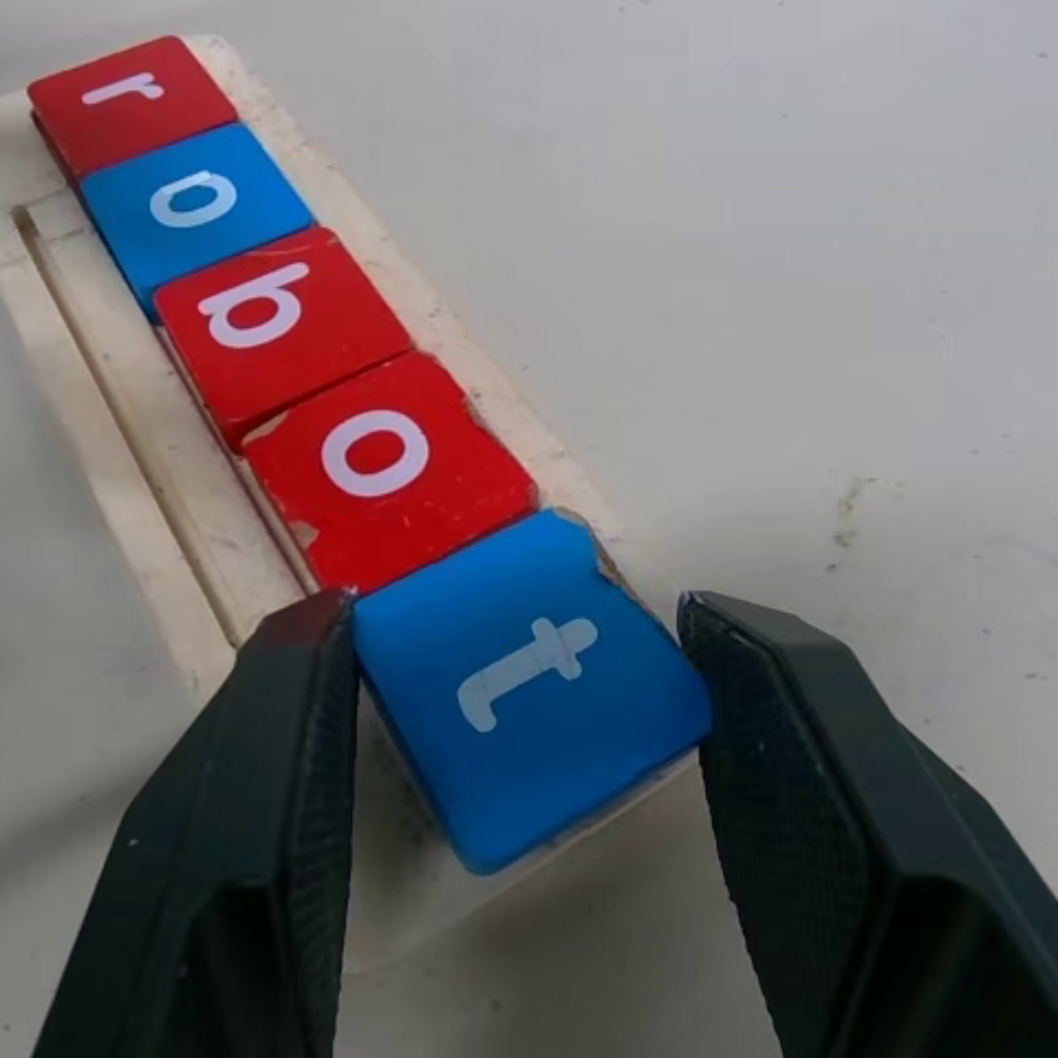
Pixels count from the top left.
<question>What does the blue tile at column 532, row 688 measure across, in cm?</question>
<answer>3.0 centimetres</answer>
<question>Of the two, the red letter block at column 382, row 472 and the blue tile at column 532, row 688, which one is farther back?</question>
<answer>the red letter block</answer>
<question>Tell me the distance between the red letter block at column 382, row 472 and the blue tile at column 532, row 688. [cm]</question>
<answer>4.0 centimetres</answer>
